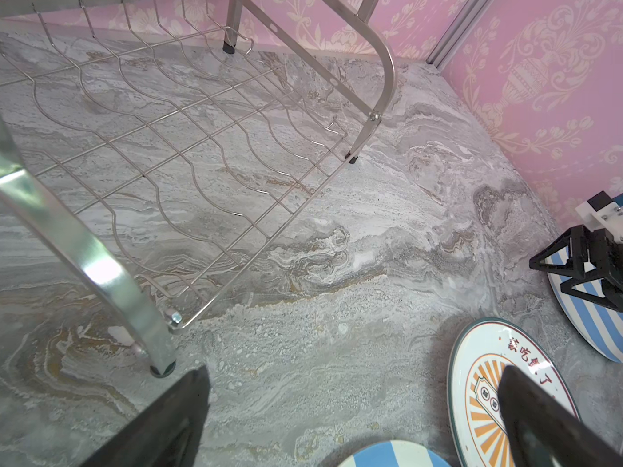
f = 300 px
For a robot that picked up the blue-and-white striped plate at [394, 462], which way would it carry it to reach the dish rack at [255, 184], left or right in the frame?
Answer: left
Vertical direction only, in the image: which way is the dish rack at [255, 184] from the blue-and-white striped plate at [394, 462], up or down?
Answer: up
